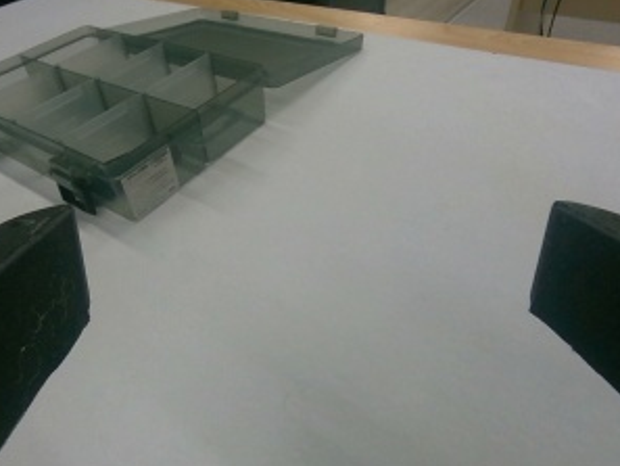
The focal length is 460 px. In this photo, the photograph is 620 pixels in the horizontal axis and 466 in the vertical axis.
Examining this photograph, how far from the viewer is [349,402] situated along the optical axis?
0.173m

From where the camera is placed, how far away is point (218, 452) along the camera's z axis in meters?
0.161

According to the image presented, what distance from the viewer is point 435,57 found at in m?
0.380

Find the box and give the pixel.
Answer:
(105,107)

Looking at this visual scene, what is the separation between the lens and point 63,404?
0.575ft

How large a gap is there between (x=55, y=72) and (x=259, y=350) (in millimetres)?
265

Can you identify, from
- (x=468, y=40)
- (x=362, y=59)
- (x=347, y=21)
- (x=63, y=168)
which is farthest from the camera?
(x=347, y=21)

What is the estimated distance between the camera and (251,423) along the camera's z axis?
0.168 m

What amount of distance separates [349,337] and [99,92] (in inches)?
9.42

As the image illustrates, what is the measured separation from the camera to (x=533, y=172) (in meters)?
0.264

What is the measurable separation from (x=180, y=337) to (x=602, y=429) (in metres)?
0.161

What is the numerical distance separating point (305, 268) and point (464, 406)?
0.298 feet

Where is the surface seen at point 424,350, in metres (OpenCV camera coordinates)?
(0.046, 0.047, 0.187)

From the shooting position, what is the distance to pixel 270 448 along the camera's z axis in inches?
6.37

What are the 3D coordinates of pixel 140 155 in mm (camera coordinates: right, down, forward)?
(-89, -41, 233)

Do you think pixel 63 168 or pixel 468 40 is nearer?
pixel 63 168

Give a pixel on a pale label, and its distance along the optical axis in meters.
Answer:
(149, 174), 0.243 meters

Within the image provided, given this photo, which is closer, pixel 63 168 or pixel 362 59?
pixel 63 168

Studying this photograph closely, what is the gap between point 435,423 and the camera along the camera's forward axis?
0.546 ft
